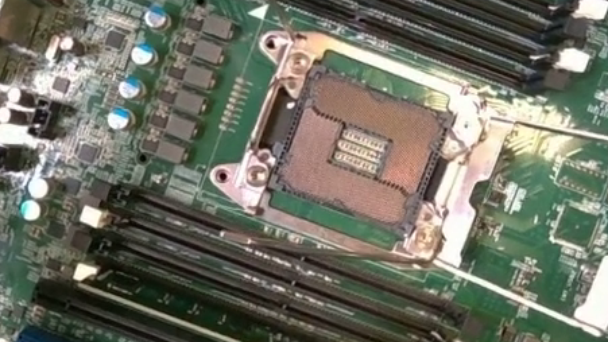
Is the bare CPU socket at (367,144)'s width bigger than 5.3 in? No.
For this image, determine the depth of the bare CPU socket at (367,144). 21.0 cm.
